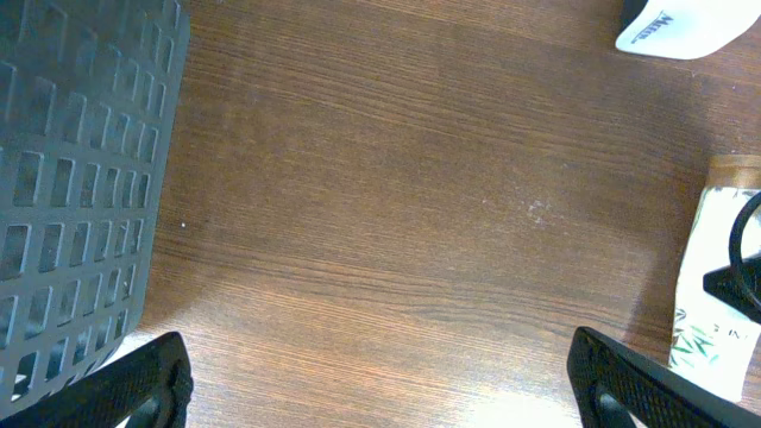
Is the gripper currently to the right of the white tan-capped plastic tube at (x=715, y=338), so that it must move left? No
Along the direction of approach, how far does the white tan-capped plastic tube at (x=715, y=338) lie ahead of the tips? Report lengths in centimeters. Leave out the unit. 18.6
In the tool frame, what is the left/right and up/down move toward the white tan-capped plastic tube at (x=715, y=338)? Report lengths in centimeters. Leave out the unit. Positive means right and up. (29.6, -17.5)
